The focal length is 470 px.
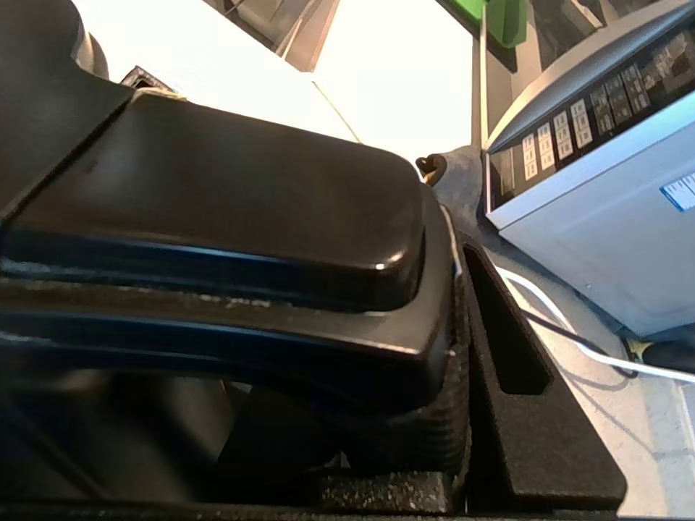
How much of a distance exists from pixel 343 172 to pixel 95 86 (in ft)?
0.124

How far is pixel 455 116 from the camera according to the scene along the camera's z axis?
606 mm

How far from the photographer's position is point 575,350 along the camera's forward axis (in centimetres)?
57.3

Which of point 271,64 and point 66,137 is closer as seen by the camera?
point 66,137

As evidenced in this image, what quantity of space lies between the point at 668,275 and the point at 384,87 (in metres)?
0.397

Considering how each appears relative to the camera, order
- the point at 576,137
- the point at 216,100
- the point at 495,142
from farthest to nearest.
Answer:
the point at 495,142 > the point at 576,137 > the point at 216,100

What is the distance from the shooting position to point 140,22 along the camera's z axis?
360mm

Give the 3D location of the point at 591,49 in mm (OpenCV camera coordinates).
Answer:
(244, -212, 459)

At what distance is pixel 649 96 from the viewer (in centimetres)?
39.9

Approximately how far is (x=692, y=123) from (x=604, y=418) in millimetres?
349

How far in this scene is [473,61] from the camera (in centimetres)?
69.4

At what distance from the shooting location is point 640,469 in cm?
54.8

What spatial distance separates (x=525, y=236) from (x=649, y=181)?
0.135 meters

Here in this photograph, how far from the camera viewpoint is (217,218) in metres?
0.055

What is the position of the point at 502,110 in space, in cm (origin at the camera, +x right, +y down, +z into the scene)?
(21.5, -20.8, 64.1)

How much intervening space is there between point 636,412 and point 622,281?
0.182 meters

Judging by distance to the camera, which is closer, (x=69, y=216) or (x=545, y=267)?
(x=69, y=216)

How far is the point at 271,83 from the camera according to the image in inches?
16.44

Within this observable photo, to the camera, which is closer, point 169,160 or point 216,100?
point 169,160

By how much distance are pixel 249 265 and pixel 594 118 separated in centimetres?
48.6

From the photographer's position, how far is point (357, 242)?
0.056 metres

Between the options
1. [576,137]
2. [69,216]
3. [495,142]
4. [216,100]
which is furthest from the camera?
[495,142]

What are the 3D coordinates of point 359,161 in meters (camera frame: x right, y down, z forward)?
(0.002, -0.015, 0.069)
